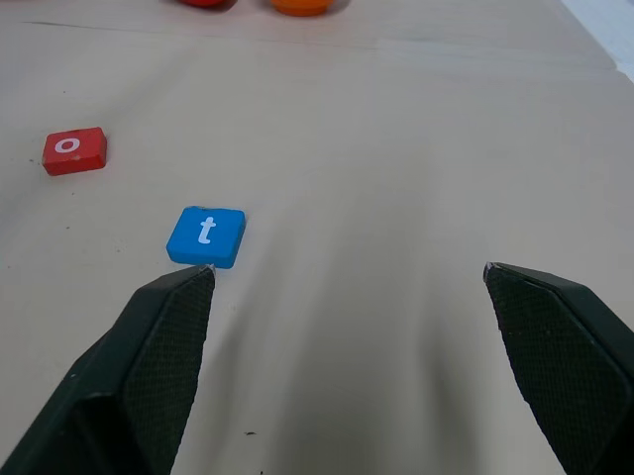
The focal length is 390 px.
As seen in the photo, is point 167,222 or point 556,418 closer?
point 556,418

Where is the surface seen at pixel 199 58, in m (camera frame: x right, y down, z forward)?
(-0.092, -0.147, 0.319)

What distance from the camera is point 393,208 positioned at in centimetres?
20.5

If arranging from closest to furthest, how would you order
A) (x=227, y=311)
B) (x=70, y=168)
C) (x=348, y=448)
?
(x=348, y=448) → (x=227, y=311) → (x=70, y=168)

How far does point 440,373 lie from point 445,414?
15 millimetres

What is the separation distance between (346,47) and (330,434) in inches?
12.20

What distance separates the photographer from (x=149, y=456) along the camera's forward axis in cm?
6.4

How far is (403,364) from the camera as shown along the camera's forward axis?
15.0 cm

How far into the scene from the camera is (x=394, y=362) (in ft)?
0.49

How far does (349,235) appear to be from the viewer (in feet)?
0.63

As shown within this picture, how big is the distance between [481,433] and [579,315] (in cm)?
8.4

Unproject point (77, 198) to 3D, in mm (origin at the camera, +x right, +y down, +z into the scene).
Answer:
(-125, -21, 208)

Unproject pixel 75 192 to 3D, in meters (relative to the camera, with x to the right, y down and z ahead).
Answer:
(-0.128, -0.024, 0.211)

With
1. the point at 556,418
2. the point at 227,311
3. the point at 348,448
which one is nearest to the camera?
the point at 556,418

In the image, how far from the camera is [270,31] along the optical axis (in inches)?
14.14

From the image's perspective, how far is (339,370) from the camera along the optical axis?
0.487 ft

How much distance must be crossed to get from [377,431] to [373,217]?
10.3 centimetres

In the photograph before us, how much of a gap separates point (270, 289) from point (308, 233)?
0.121 ft

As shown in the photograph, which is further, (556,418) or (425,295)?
(425,295)

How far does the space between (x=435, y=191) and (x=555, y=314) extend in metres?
0.15

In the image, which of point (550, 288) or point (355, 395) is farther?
point (355, 395)

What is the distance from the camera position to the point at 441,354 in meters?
0.15

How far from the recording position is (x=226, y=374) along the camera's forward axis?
146 mm
